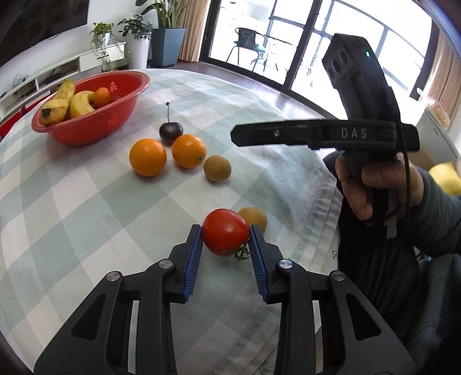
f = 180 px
Measured point to point, the small brown fruit at (253, 218) and the checked tablecloth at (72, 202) are 18.4 centimeters apart.
Seen from the camera, the small brown fruit lies at a depth of 14.5 centimeters.
The range from the camera to the tomato is 10.8 centimeters.
To fit around the tomato, the fingers should spread 3.0 centimeters.
As far as I can tell, the checked tablecloth is 13.5 centimeters from the camera.
